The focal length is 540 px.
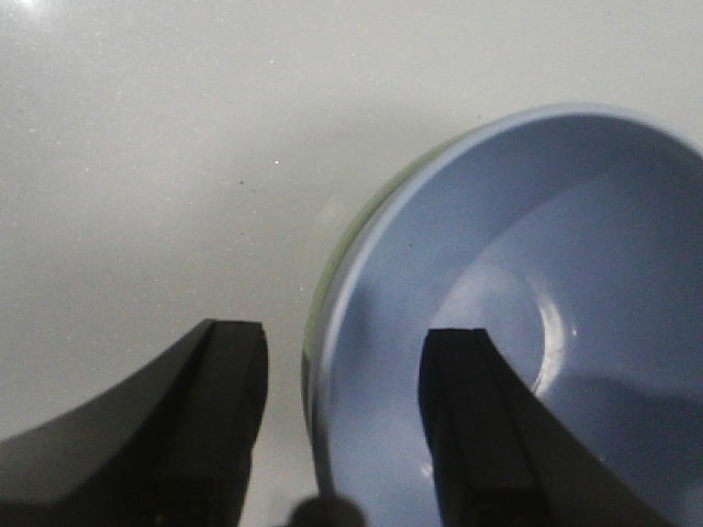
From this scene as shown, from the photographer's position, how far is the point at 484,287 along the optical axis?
18.1 cm

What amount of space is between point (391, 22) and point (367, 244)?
3.91 inches

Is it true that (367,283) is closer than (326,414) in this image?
No

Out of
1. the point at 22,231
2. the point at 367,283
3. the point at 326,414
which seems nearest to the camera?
the point at 326,414

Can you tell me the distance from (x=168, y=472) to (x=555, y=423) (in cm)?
5.8

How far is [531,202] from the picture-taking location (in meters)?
0.168

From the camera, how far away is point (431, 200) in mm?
156

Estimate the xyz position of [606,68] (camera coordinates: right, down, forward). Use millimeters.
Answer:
(95, -64, 203)

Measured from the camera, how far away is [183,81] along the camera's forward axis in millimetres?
186

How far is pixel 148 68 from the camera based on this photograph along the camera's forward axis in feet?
0.606

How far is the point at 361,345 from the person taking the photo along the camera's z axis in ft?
0.521

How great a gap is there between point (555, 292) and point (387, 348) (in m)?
0.062

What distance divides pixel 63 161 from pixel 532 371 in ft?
0.569

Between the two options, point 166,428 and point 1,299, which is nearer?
point 166,428

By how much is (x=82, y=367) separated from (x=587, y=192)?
0.578ft

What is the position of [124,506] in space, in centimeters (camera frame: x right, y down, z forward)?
(-2.9, 3.4, 7.0)

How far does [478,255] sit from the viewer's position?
0.178 m

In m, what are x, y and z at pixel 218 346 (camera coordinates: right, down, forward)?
(-0.026, 0.021, 0.104)

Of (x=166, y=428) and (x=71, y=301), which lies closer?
(x=166, y=428)

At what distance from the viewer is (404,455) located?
160 mm

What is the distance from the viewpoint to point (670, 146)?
0.452ft

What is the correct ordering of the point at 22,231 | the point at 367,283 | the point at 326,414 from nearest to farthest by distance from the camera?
the point at 326,414
the point at 367,283
the point at 22,231

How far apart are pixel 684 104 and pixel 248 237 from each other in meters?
0.172
